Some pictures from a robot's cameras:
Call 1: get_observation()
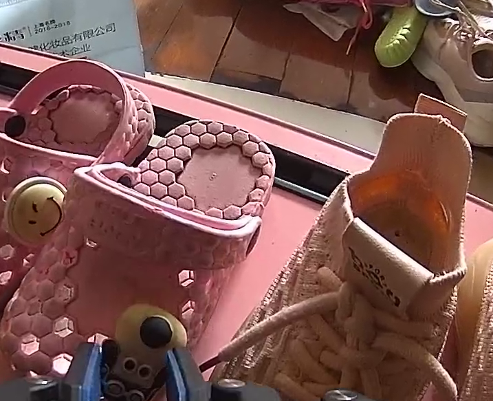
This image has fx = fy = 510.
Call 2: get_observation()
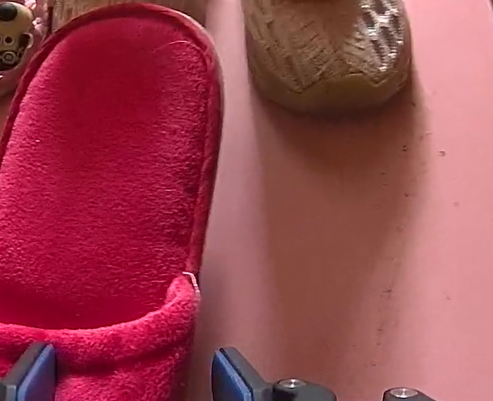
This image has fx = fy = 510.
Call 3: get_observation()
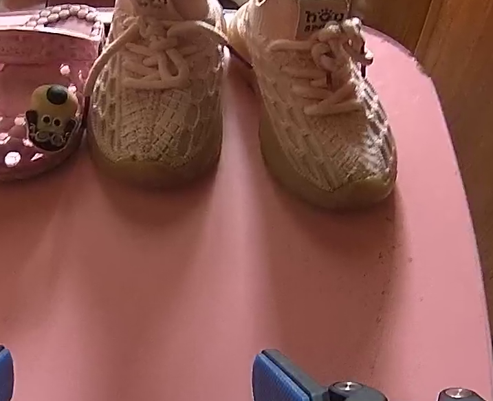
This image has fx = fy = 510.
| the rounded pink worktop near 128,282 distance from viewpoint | 23 centimeters |
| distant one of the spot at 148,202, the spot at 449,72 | The spot at 449,72 |
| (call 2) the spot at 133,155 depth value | 15 centimeters |
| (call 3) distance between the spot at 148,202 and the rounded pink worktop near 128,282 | 4 centimeters |
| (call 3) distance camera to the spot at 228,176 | 27 centimeters |
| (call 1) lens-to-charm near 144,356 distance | 16 centimeters |
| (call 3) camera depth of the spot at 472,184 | 35 centimeters |
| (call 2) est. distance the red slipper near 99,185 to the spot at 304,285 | 8 centimeters |
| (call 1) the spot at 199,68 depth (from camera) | 69 centimeters |
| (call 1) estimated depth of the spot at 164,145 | 23 centimeters |
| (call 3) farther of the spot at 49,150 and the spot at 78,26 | The spot at 78,26 |
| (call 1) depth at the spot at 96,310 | 17 centimeters |
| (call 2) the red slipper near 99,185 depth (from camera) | 15 centimeters |
